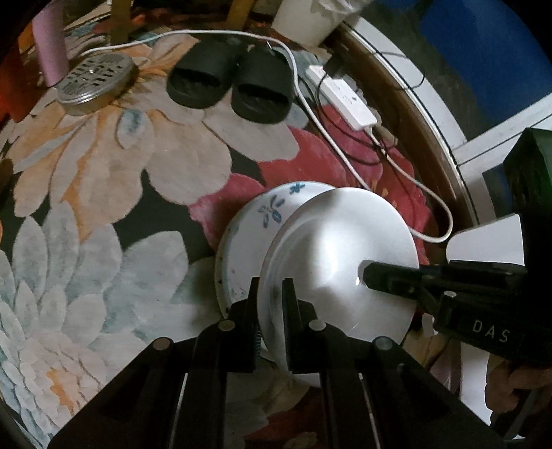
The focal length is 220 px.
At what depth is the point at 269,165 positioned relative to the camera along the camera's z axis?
11.15 inches

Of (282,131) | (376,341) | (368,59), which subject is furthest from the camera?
(368,59)

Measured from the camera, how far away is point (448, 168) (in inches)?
15.38

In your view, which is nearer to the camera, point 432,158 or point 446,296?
point 446,296

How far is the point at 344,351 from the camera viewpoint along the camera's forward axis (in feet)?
0.201

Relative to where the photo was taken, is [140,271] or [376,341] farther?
[140,271]

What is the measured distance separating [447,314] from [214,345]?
9.7cm

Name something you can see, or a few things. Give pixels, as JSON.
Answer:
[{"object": "round perforated metal lid", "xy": [95, 83]}]

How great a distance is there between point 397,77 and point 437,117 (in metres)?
0.154

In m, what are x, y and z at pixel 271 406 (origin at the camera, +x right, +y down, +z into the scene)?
(-0.006, 0.210, 0.182)

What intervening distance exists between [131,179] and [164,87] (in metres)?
0.168

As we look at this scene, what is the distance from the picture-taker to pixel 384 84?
0.439 metres

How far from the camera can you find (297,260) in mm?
132

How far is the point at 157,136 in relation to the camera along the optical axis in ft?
0.759

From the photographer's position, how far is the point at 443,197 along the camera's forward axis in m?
0.419

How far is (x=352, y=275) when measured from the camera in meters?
0.146

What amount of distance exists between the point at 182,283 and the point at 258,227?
99 millimetres

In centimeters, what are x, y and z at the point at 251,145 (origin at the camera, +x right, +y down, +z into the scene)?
(-3.3, -10.8, 28.1)
